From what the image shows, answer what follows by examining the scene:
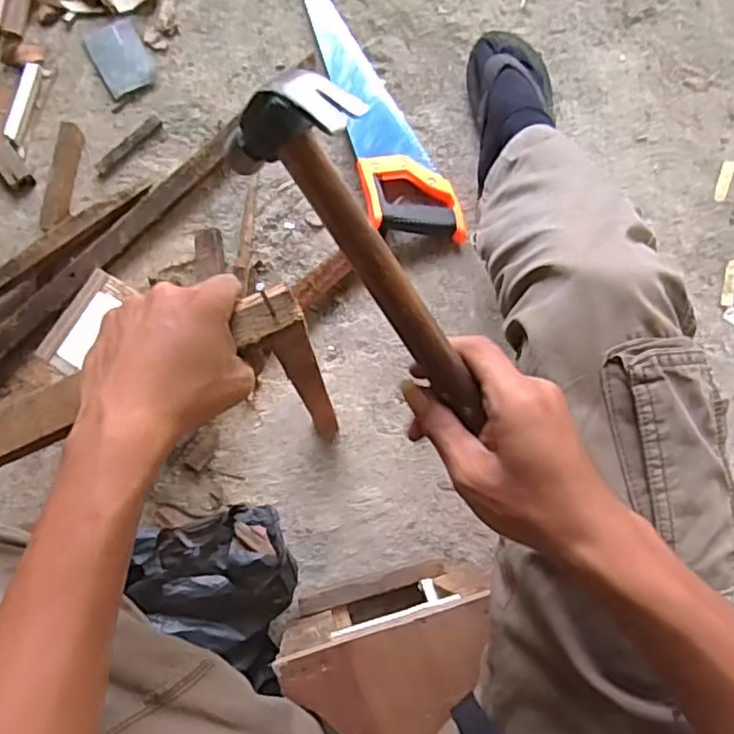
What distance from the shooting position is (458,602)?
54.5 centimetres

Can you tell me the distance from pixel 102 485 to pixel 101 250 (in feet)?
1.867

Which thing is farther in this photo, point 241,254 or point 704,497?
point 241,254

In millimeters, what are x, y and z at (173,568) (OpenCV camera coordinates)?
(-196, 205, 631)

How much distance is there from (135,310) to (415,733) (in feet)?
1.372

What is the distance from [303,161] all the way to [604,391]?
226 mm

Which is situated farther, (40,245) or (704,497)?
(40,245)

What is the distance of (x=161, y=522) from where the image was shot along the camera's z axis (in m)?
0.738

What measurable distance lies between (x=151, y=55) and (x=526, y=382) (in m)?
0.802

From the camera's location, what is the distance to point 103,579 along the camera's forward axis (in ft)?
0.991

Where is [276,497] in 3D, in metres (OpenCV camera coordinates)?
(-0.112, 0.161, 0.778)

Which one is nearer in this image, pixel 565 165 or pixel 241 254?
pixel 565 165

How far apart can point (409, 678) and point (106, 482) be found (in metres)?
0.349

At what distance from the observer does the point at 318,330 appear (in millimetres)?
819

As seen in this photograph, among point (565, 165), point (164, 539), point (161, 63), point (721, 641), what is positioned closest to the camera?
point (721, 641)

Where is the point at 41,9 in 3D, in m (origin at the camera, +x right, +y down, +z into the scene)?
(-0.457, -0.499, 0.892)

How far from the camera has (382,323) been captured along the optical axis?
810 mm

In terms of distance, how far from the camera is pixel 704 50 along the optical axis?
2.927 feet

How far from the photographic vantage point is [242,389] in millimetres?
376

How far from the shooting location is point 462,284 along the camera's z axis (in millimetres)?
814

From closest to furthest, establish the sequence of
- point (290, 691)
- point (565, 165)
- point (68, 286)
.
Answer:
point (290, 691), point (565, 165), point (68, 286)

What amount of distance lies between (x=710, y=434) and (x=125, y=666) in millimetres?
399

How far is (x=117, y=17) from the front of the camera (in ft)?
2.933
